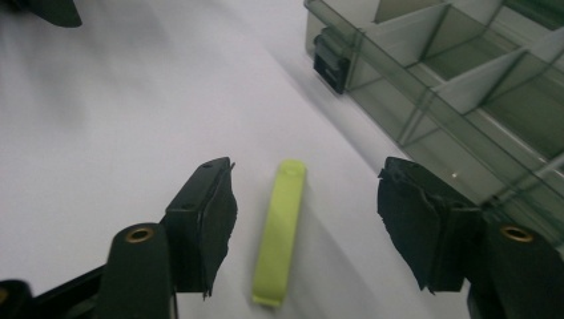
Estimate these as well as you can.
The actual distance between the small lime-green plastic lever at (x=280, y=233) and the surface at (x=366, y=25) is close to 0.173 m.
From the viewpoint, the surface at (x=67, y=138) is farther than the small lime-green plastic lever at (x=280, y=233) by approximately 0.037 m.
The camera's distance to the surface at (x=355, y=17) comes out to 0.200 m.
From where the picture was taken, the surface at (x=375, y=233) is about 0.130 m away.
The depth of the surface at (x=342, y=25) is 0.150 m.
